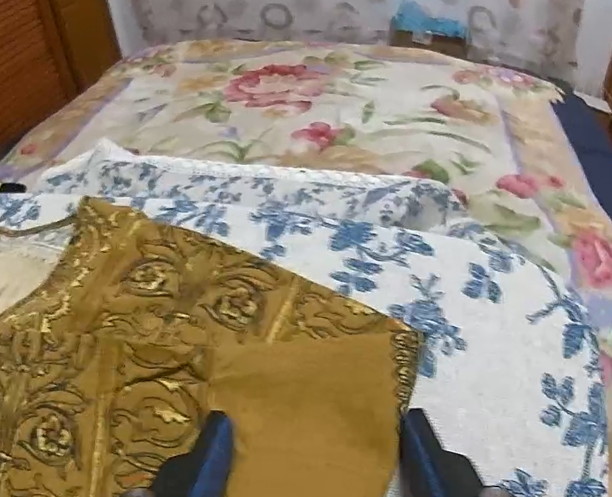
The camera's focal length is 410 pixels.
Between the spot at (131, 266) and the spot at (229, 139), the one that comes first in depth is the spot at (131, 266).
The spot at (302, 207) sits 56.6 cm from the camera.
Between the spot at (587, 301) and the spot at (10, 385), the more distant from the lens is the spot at (587, 301).
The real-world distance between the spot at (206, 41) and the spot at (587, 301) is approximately 129.9 cm.
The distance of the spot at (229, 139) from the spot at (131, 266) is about 64.5 cm.
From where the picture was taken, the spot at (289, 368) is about 12.8 cm away.
